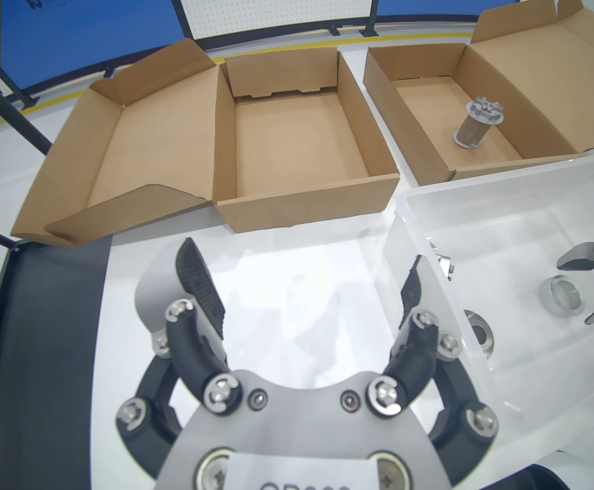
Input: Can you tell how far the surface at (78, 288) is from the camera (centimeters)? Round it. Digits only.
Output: 28
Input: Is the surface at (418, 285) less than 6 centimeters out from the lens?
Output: no
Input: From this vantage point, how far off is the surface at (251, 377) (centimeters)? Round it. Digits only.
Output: 7
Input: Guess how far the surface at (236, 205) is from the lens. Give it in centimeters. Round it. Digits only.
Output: 25
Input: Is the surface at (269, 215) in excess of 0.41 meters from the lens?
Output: no
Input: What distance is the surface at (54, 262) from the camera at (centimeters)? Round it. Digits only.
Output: 30
